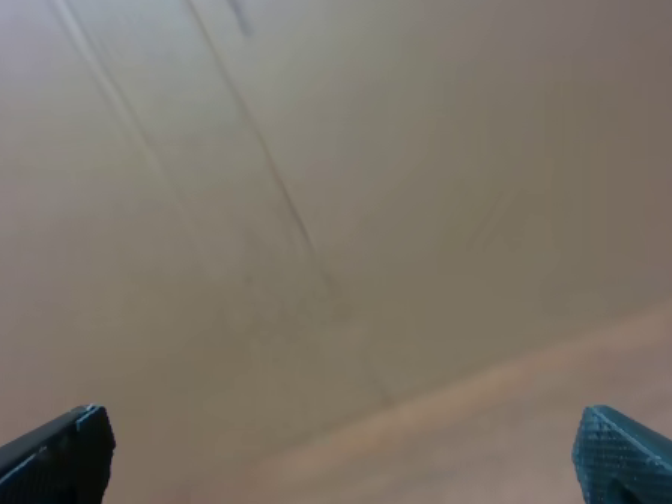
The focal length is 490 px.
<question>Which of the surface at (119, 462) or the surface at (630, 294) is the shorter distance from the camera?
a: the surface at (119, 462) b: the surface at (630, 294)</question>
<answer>b</answer>
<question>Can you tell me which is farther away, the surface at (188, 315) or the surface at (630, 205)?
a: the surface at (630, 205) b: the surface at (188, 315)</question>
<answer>b</answer>
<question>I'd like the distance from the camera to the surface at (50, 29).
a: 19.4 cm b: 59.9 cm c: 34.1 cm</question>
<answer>b</answer>
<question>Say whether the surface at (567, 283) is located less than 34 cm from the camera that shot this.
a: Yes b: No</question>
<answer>b</answer>
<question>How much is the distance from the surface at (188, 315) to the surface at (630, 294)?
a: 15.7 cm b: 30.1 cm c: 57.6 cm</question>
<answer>c</answer>
